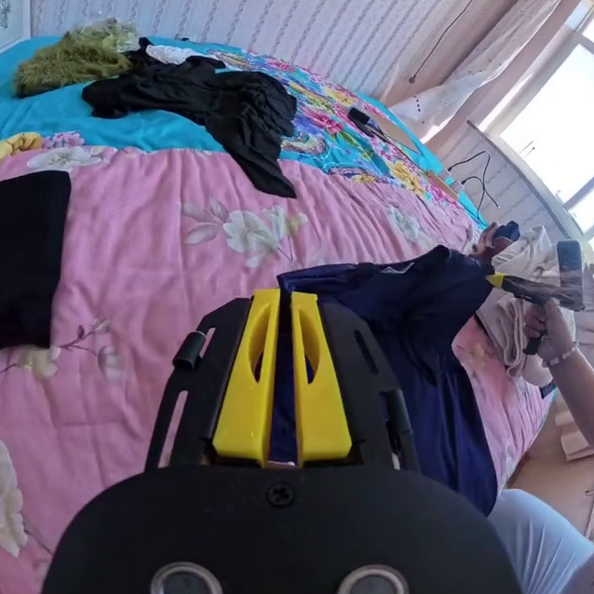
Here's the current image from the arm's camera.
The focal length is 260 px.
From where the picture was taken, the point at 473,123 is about 153.4 cm away.
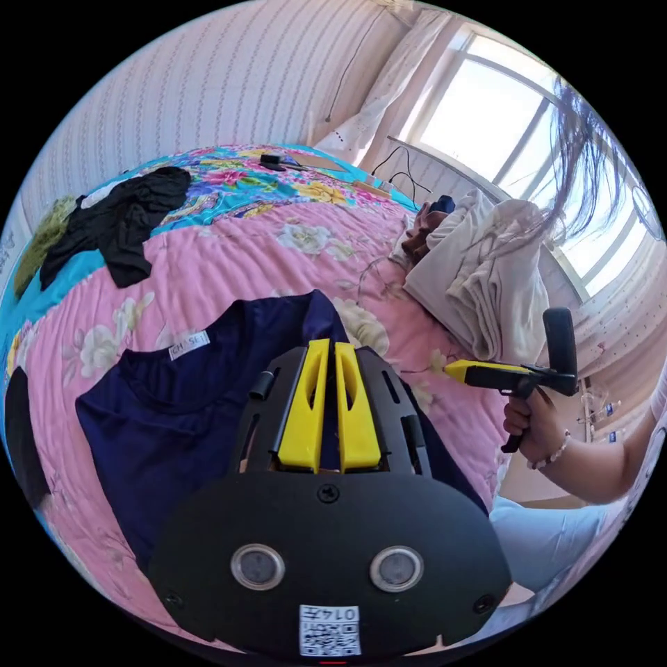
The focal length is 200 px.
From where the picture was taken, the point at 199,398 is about 19.9 cm away.
